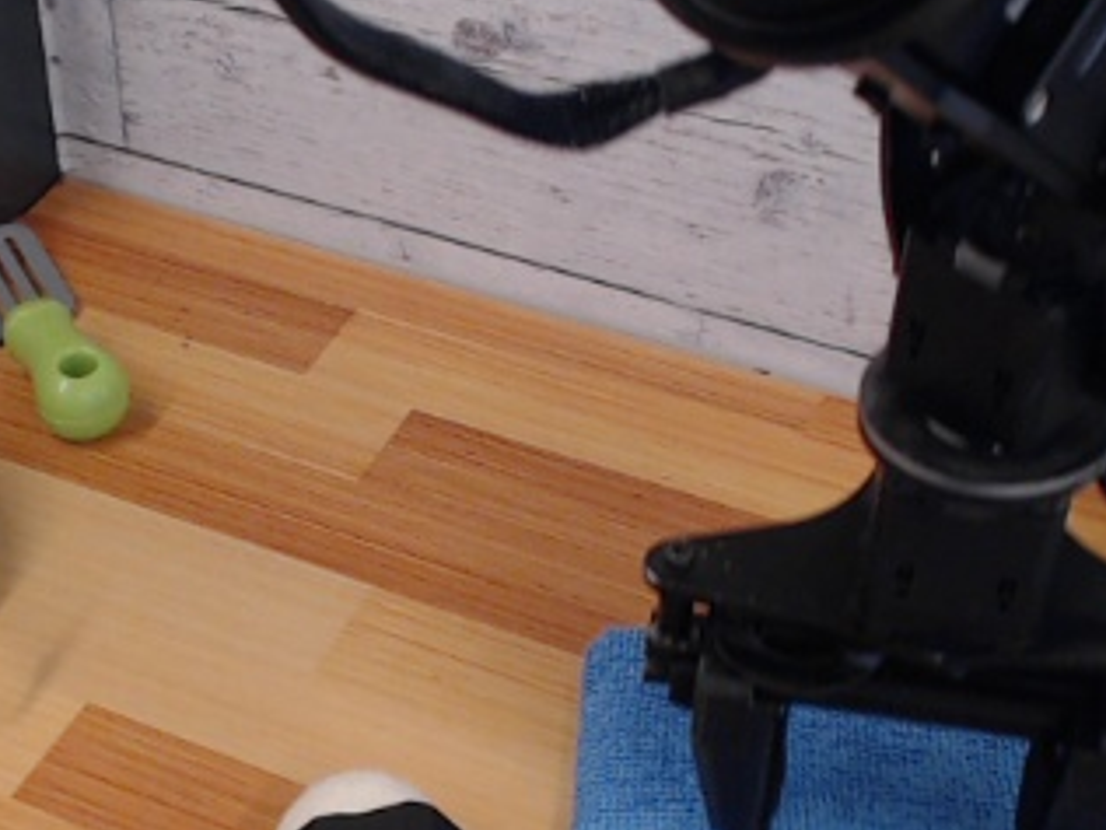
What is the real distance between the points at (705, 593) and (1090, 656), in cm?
6.5
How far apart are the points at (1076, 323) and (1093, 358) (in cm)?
1.2
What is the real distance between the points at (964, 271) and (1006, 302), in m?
0.008
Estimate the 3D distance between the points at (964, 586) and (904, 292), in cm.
5.5
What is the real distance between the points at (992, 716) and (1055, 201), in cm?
10.2
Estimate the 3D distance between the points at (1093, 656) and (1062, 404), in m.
0.057
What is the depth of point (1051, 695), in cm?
37.5
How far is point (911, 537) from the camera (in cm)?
34.5
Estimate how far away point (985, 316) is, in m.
0.312
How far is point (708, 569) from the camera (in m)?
0.376
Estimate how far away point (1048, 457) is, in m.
0.325
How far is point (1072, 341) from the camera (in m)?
0.309
